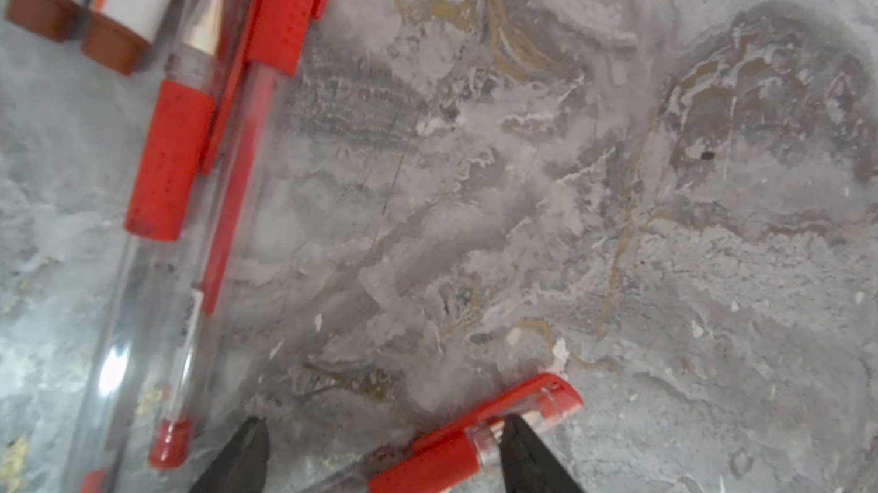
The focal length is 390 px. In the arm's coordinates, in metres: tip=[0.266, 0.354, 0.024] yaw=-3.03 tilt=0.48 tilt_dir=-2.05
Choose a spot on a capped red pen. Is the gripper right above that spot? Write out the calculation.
Capped red pen: pixel (426, 468)
Spot straight below the gripper: (377, 413)
Offset right in the image ≈ 0.012 m
Offset up in the image ≈ -0.013 m
Image right, in the arm's axes = (cos(yaw), sin(yaw)) = (cos(-3.03), sin(-3.03)) = (-0.994, -0.111)
Image up, in the arm's axes = (-sin(yaw), cos(yaw)) = (0.111, -0.994)
Move = offset right * image right + offset up * image up = 0.012 * (-0.994, -0.111) + (-0.013) * (0.111, -0.994) = (-0.013, 0.012) m
Goal = tip + move = (0.266, 0.354) + (-0.013, 0.012) = (0.253, 0.366) m
Length of the move = sqrt((-0.013)^2 + 0.012^2) = 0.018 m
Lined up (within 0.02 m)? 0.018 < 0.02, so yes
